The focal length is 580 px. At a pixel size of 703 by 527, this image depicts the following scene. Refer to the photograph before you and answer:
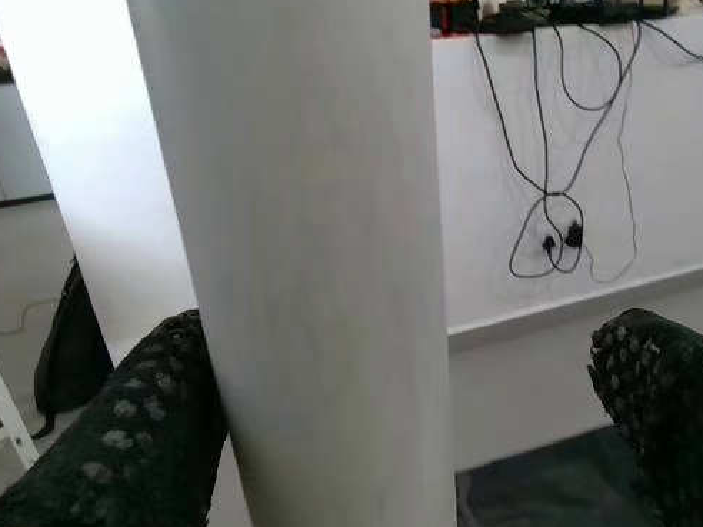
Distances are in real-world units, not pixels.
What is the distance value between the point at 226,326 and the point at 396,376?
2.3 cm

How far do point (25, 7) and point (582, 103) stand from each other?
1177 millimetres

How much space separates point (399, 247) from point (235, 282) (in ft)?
0.07

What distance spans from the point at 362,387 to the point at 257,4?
4.6cm

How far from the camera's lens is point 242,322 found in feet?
0.23

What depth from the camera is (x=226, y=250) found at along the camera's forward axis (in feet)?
0.23

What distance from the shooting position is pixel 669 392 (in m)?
0.08

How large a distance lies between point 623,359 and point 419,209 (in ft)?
0.14

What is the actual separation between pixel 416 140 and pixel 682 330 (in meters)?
0.05

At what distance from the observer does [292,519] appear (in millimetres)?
80

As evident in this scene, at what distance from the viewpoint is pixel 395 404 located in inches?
2.97

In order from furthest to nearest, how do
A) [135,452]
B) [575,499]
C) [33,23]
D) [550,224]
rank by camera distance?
[550,224] → [33,23] → [575,499] → [135,452]

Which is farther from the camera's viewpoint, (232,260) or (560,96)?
(560,96)

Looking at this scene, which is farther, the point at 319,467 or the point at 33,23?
the point at 33,23

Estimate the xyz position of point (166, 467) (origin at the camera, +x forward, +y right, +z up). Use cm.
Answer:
(6.8, -2.2, -2.4)

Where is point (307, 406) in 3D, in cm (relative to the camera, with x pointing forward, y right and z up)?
(7.2, -0.5, -1.8)

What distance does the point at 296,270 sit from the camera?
2.66 inches

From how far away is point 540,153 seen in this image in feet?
4.61

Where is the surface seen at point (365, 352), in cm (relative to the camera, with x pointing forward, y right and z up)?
(7.2, 0.2, -1.1)

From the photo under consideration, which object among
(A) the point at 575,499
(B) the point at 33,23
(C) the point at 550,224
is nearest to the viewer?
(A) the point at 575,499

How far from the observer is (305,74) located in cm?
6.5

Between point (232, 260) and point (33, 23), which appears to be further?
point (33, 23)

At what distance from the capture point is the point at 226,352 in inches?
2.92
